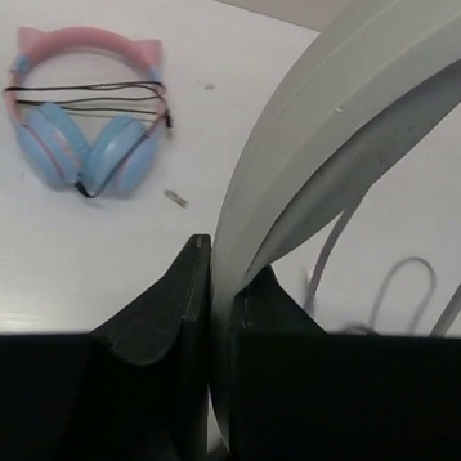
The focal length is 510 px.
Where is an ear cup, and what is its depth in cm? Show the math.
Location: (49, 121)
Opposite edges: (40, 106), (79, 171)
Apparent span = sqrt((79 - 40)**2 + (171 - 106)**2) = 76 px
True span ~ 7.8 cm
Depth = focal length * true span / apparent span = 510 * 7.8 / 76 = 52.3 cm
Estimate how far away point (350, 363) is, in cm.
3.3
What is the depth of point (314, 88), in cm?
8.9
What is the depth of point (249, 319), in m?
0.085
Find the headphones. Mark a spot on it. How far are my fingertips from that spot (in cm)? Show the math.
Where the fingertips would meet: pixel (227, 250), depth ~ 14.9 cm
Headphones: pixel (117, 162), depth ~ 52.9 cm
Ahead = object depth - fingertip depth = 52.9 - 14.9 = 38.0 cm
Right of the fingertips ~ -13.1 cm
Down from the fingertips ~ -4.9 cm
Straight-line distance = sqrt(ahead**2 + right**2 + down**2) = sqrt(38.0**2 + (-13.1)**2 + (-4.9)**2) = 40.5 cm
